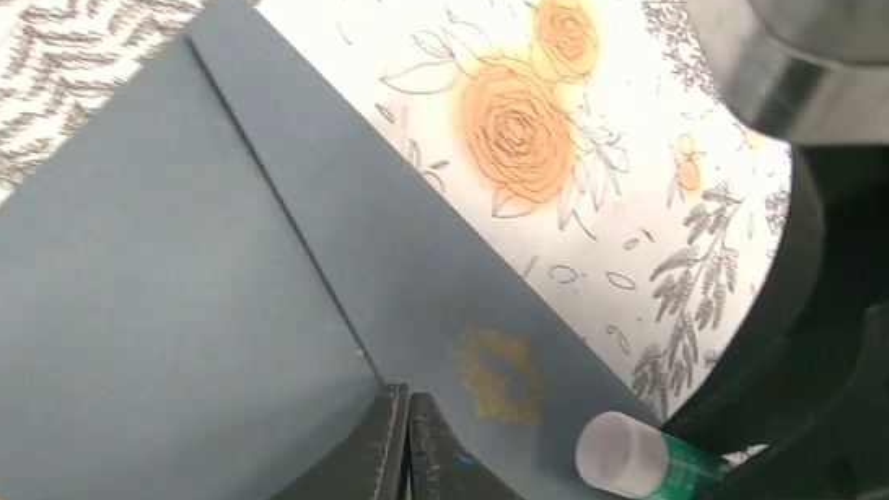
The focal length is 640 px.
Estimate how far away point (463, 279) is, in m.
0.168
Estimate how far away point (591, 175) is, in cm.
19.7
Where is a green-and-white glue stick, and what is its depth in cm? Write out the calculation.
Location: (624, 458)
Opposite edges: (581, 438), (700, 491)
Apparent size = √((700 − 581)² + (491 − 438)²) = 130 px
Actual size ≈ 3.3 cm
Depth = focal length × actual size / apparent size = 640 × 3.3 / 130 = 16.2 cm
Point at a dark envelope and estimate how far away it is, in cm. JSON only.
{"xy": [135, 344], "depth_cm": 12.4}
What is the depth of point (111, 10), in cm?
12.9
